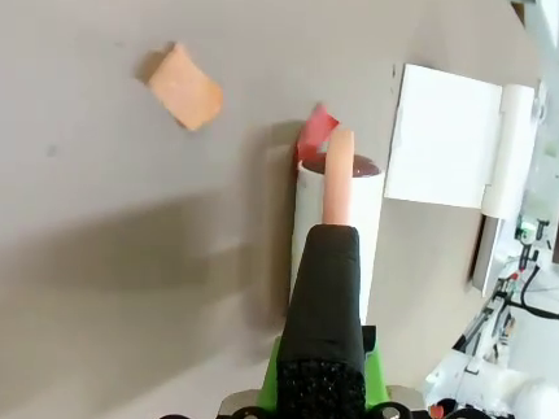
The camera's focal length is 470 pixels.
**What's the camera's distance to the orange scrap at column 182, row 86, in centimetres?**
17.2

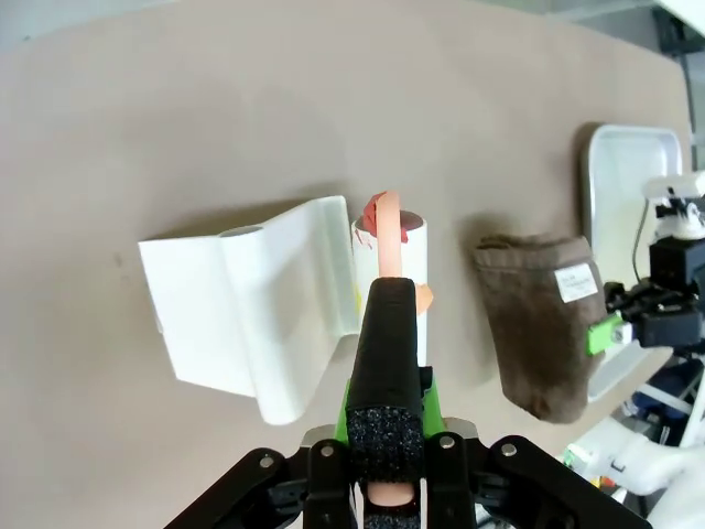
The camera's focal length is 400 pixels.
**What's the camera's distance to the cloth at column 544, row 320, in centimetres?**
29.8

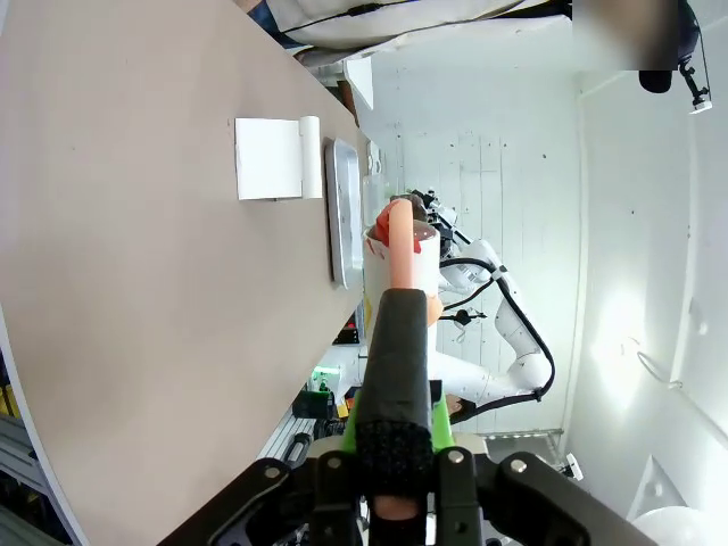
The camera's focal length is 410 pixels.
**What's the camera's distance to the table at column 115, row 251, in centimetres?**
27.4

